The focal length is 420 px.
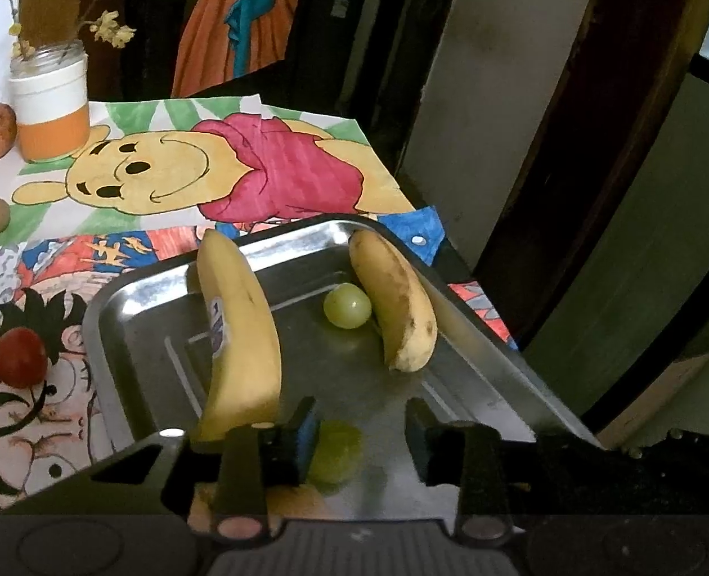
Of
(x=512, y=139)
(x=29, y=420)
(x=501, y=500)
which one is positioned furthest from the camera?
(x=512, y=139)

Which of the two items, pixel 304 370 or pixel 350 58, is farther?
pixel 350 58

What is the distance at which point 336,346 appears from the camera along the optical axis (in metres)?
0.226

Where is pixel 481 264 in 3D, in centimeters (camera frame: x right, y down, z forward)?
(34.0, -6.5, 108.0)

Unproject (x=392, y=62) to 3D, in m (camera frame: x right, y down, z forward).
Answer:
(0.208, -1.274, 2.104)

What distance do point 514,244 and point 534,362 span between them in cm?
28.4

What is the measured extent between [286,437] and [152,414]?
0.110m

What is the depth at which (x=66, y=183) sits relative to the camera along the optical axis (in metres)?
0.299

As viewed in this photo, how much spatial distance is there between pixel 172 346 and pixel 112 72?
21.93 inches

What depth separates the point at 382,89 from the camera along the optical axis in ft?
7.271

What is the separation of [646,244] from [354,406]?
66.4 cm

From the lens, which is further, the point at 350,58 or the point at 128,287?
the point at 350,58

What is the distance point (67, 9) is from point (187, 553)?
499 mm

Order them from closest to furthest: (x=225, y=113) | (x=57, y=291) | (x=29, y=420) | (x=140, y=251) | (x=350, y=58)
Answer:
(x=29, y=420), (x=57, y=291), (x=140, y=251), (x=225, y=113), (x=350, y=58)

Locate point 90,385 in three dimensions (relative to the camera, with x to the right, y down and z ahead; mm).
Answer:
(-135, 48, 178)

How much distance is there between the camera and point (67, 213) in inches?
10.60

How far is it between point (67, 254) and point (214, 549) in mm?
255

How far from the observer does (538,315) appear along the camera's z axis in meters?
0.866

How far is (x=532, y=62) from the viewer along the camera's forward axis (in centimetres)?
92.5

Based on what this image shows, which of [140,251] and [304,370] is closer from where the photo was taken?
[304,370]

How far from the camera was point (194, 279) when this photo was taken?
0.784 ft

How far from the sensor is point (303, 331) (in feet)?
0.754

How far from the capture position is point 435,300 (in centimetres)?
25.3
